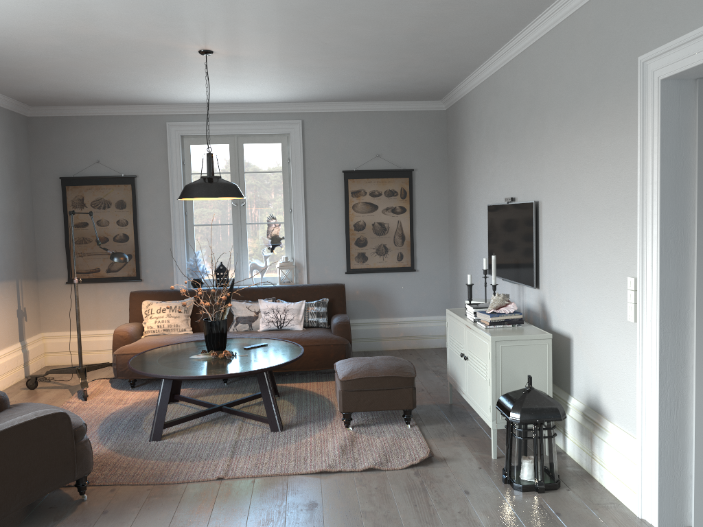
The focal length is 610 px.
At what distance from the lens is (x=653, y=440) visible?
2.85 m

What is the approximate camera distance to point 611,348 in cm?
325

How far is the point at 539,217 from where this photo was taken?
13.7 feet

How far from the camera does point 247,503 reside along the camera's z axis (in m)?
3.23

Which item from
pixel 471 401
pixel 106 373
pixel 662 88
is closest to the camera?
pixel 662 88

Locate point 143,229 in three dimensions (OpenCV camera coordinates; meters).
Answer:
(-2.25, -0.32, 6.56)

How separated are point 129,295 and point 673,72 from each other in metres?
5.63

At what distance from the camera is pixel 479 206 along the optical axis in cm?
559

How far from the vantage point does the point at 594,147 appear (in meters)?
3.37

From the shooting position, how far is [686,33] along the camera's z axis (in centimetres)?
254

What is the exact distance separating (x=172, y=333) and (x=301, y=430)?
82.7 inches

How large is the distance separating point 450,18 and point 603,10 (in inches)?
39.0

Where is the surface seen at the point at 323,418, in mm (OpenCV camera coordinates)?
(-207, 1182, 4532)

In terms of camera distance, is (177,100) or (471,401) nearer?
(471,401)

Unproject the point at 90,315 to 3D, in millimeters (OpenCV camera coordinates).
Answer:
(-2815, 603, 6578)

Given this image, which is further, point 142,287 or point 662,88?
point 142,287

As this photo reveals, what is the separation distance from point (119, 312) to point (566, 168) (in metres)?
4.92

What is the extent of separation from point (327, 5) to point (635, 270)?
2.25 metres

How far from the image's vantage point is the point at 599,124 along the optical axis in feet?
10.8

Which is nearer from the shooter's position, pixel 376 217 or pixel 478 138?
pixel 478 138

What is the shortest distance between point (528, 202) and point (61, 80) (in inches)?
158

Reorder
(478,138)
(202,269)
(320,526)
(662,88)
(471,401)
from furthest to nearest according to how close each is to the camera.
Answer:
1. (202,269)
2. (478,138)
3. (471,401)
4. (320,526)
5. (662,88)

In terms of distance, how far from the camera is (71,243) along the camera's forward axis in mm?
6469
